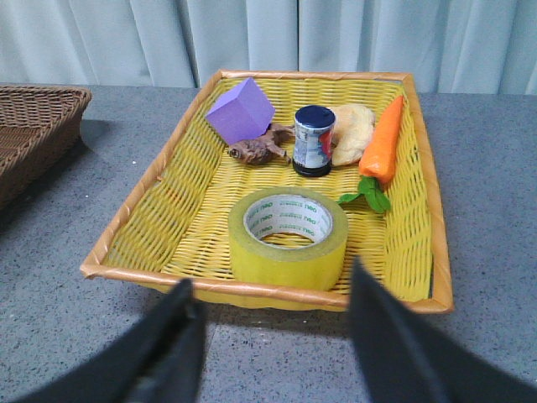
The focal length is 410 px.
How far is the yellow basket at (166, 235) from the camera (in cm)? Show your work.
True size ≈ 29.3 cm
Edge pixels: (136, 186), (439, 193)
Apparent size = √((439 - 136)² + (193 - 186)²) = 303 px
Depth = focal length · true size / apparent size = 410 · 29.3 / 303 = 39.6 cm
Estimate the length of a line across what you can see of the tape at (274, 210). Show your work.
True size ≈ 10.2 cm
Edge pixels: (229, 229), (345, 243)
Apparent size = √((345 - 229)² + (243 - 229)²) = 117 px
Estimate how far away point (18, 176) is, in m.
0.500
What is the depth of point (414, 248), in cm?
36.1
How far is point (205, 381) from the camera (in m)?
0.325
